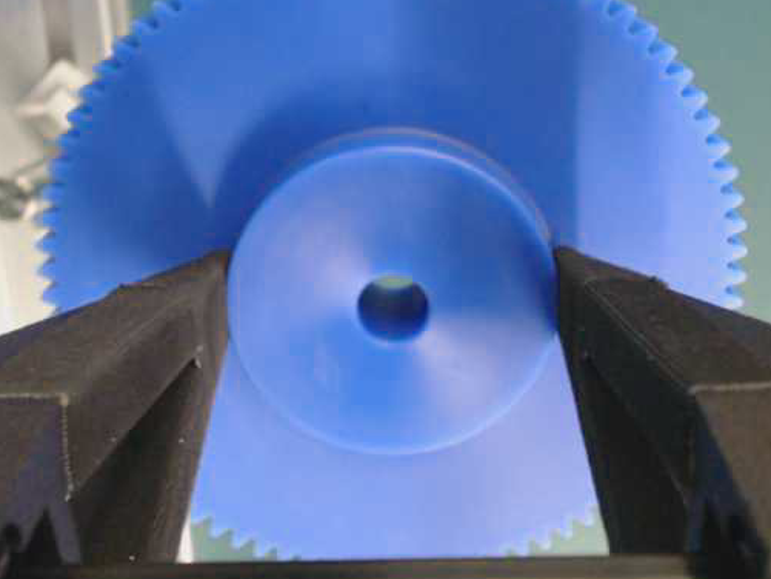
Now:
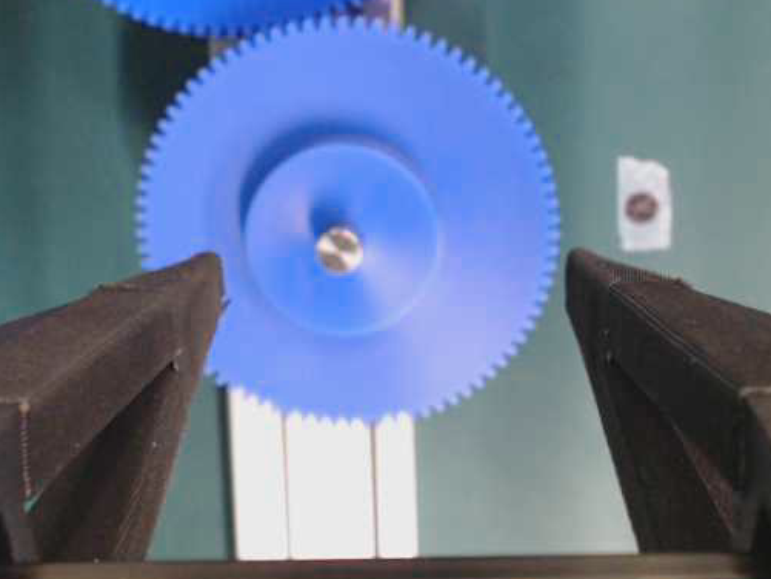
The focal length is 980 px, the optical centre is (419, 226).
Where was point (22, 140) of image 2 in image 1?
out of view
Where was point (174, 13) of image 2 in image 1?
out of view
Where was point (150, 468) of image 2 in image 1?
on the gripper
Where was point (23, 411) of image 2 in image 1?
on the gripper
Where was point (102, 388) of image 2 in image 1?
on the gripper
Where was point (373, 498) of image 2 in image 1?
hidden
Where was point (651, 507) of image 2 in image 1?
on the gripper
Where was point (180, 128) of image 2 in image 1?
out of view
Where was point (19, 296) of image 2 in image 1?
out of view
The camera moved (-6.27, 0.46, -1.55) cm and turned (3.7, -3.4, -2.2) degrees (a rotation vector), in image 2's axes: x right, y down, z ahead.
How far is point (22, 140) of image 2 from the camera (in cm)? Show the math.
In image 1: out of view, so can't triangulate
Depth ≈ 34.7 cm
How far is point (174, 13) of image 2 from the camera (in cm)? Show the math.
In image 1: out of view, so can't triangulate
Depth ≈ 29.7 cm
